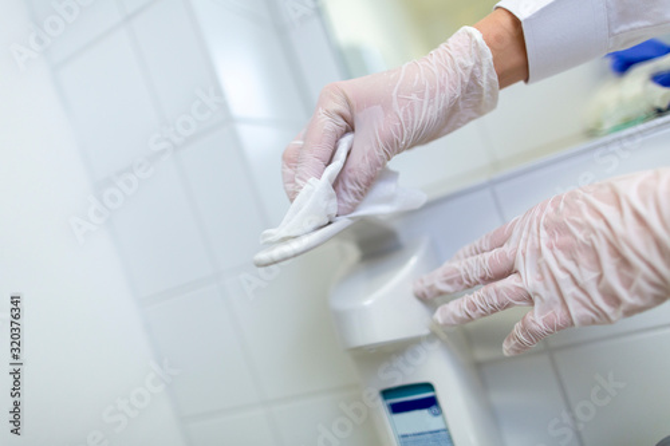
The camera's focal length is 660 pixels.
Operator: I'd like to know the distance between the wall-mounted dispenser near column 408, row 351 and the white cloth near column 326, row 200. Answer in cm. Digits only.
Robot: 15.0
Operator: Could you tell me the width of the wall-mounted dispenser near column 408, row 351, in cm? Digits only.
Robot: 8.6
